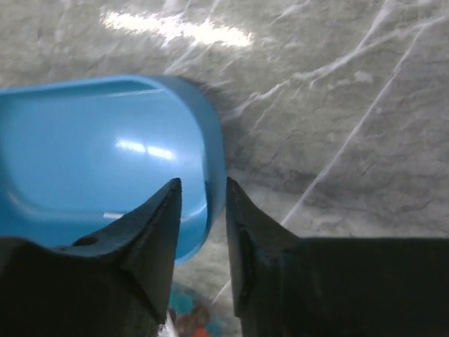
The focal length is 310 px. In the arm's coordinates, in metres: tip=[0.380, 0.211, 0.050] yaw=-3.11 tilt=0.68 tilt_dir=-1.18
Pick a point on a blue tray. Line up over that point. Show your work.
Blue tray: pixel (60, 157)
Where the gripper would land: (213, 173)
Offset right in the image ≈ -0.115 m
Offset up in the image ≈ -0.002 m
Image right, in the arm's axes = (cos(yaw), sin(yaw)) = (cos(-3.11), sin(-3.11)) = (-1.000, -0.032)
Image up, in the arm's axes = (-sin(yaw), cos(yaw)) = (0.032, -1.000)
Move = offset right * image right + offset up * image up = -0.115 * (-1.000, -0.032) + (-0.002) * (0.032, -1.000) = (0.115, 0.006) m
Target = tip + move = (0.380, 0.211) + (0.115, 0.006) = (0.495, 0.217) m
Distance to move = sqrt(0.115^2 + 0.006^2) = 0.115 m
Lined up before moving (within 0.02 m)? 0.115 >= 0.02, so no
